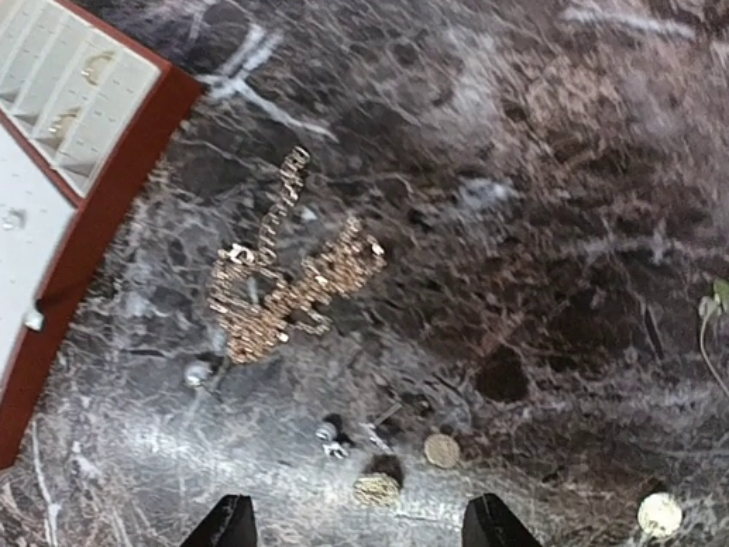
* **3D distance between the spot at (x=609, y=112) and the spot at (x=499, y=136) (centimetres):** 3.7
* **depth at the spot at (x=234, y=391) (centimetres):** 15.9
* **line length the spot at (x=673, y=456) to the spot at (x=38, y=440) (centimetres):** 26.1
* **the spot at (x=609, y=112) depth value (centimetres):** 13.2
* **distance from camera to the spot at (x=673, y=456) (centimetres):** 12.5
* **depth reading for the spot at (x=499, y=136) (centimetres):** 14.0
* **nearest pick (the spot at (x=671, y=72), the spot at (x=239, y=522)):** spot at (x=239, y=522)
